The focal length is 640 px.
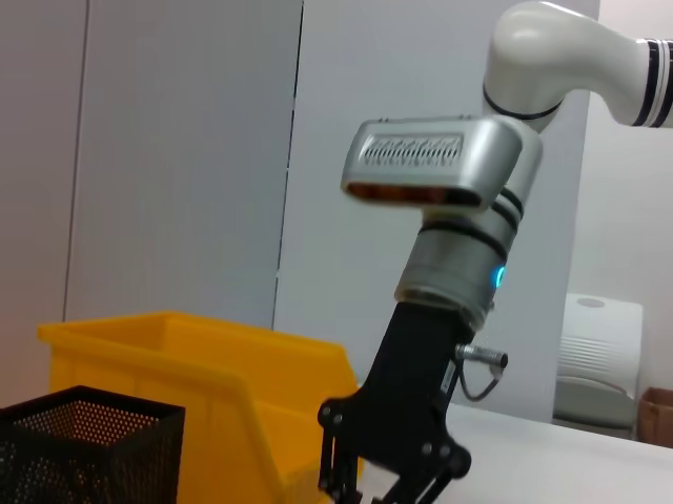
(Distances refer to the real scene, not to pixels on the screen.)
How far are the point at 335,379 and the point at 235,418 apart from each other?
128mm

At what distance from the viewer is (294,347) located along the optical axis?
0.527 meters

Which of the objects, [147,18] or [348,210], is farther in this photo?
[348,210]

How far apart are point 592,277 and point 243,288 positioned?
7.685ft

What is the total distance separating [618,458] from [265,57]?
0.646m

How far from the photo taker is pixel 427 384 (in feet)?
1.126

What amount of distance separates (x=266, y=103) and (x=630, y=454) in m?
0.616

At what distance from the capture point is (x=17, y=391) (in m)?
0.549

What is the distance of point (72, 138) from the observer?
1.880 feet

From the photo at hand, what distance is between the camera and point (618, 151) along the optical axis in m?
2.779

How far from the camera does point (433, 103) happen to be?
2.898 feet

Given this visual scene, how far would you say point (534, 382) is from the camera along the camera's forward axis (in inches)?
33.38

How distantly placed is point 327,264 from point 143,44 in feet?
1.336

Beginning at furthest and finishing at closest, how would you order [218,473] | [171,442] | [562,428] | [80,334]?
[562,428] → [80,334] → [218,473] → [171,442]

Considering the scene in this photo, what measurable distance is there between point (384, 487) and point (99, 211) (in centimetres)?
36.3

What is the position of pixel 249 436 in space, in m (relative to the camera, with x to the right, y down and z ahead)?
(-0.048, 0.111, 0.391)

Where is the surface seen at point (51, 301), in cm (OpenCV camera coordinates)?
(-24.6, 4.2, 57.1)

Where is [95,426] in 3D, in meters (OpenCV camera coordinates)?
(-0.134, 0.099, 0.370)

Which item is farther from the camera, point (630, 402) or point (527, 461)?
point (630, 402)

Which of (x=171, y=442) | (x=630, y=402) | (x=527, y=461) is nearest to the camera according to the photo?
(x=171, y=442)

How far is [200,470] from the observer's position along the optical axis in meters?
0.413

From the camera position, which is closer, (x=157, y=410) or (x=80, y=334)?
(x=157, y=410)

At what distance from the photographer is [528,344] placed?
0.849m
